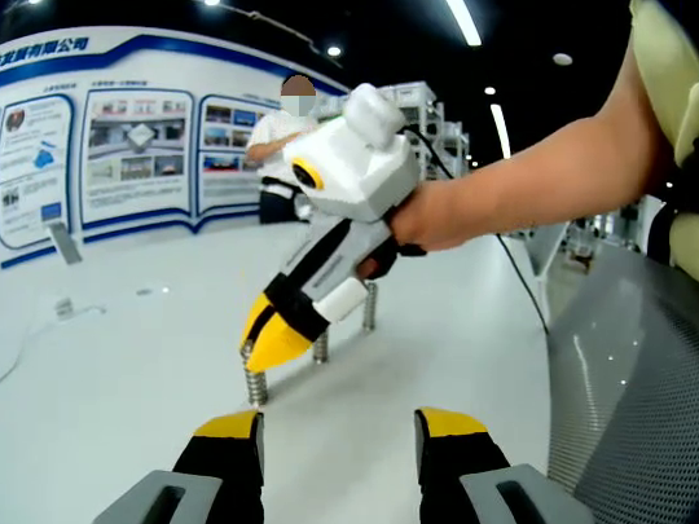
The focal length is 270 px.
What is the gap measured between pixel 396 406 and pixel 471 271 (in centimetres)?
51.2

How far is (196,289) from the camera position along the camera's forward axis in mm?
429

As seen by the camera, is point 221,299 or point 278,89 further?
point 278,89

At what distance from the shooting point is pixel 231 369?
0.23 m

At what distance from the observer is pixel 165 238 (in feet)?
6.02

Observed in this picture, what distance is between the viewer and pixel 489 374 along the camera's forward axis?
236 mm

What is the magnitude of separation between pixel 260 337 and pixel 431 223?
0.14m

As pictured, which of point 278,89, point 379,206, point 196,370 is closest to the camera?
point 379,206

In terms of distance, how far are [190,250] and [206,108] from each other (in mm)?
1860

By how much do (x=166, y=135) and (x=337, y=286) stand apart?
228.5 cm

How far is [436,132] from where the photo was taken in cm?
255.2

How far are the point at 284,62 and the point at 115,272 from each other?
2886mm

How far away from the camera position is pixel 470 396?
0.675 feet

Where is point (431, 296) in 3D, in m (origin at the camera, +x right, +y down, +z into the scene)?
(0.139, 0.057, 0.444)

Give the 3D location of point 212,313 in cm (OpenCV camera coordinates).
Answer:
(-18.9, 6.9, 34.1)

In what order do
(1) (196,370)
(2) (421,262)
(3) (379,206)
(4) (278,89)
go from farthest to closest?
1. (4) (278,89)
2. (2) (421,262)
3. (1) (196,370)
4. (3) (379,206)

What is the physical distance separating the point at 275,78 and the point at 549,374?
3.11m

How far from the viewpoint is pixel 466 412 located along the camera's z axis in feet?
0.62

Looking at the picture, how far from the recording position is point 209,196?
2113 millimetres

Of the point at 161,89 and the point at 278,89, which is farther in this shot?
the point at 278,89

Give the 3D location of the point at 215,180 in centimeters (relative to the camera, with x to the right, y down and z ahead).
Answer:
(-115.8, -73.7, 212.8)

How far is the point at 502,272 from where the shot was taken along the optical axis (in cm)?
63.4

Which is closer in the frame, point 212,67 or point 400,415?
point 400,415
